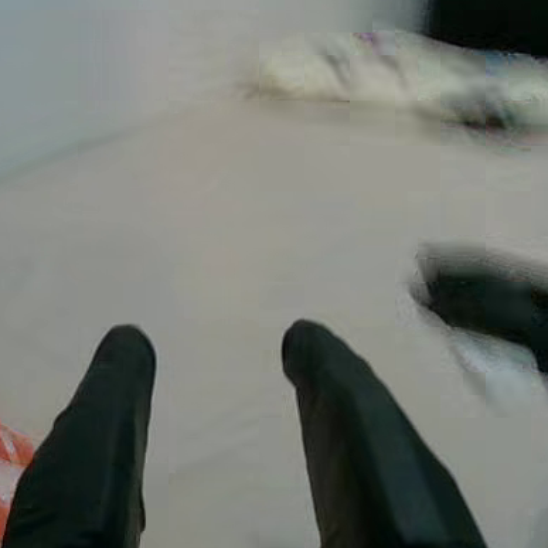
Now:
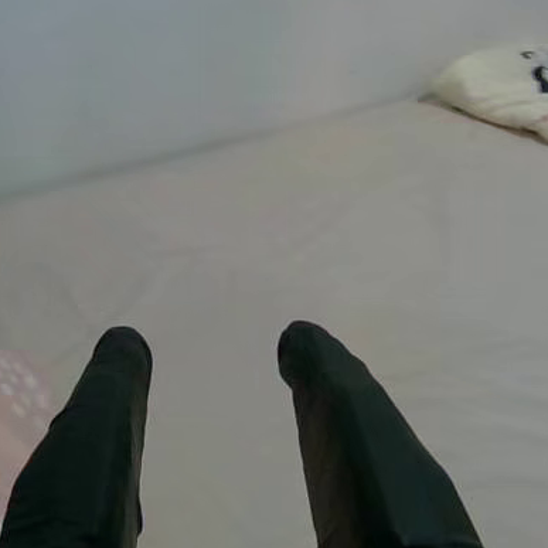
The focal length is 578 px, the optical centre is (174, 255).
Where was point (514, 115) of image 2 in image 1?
[321, 89]
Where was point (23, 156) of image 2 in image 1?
out of view
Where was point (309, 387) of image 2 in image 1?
on the gripper
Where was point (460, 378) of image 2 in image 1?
[335, 271]
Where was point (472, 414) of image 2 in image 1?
[352, 292]
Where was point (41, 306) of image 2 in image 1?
out of view
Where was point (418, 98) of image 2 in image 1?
[245, 94]
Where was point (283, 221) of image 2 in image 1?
[153, 193]
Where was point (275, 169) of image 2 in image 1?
[134, 157]
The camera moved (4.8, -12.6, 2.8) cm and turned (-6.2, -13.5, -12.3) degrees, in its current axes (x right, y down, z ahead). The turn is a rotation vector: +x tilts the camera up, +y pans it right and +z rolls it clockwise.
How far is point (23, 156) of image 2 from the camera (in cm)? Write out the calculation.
In image 1: out of view, so can't triangulate
Estimated depth ≈ 86.1 cm
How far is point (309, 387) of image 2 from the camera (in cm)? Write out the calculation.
In image 1: it moves with the camera, so can't triangulate
Estimated depth ≈ 8.8 cm
